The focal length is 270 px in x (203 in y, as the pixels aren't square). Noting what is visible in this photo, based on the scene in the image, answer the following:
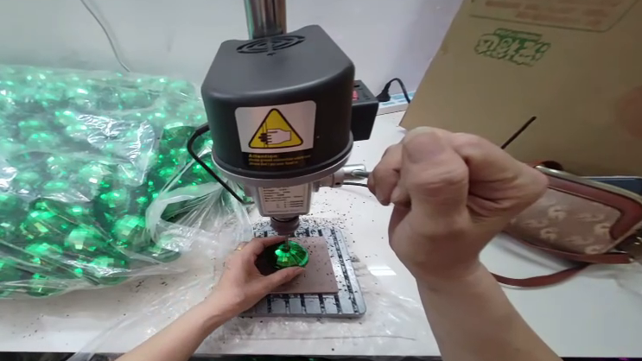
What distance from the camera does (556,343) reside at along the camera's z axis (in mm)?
431

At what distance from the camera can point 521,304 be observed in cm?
43.3

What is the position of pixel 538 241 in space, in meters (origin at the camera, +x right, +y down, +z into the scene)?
(0.274, 0.116, 0.465)

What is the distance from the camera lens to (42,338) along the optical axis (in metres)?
0.248

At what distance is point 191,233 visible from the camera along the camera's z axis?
0.337 m

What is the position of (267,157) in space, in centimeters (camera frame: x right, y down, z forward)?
(-3.0, -1.8, 15.5)

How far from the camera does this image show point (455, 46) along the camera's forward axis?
0.610m

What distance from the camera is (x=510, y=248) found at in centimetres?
47.4

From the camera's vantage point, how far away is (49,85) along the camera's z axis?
406 millimetres

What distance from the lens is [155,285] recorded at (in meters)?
0.346

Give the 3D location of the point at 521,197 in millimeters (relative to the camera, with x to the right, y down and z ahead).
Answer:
(84, 12, 158)

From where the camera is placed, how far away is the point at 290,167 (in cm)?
16.1

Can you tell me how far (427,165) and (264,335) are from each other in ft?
1.096

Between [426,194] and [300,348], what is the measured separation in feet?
1.028

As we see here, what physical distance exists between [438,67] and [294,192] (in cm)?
54.8
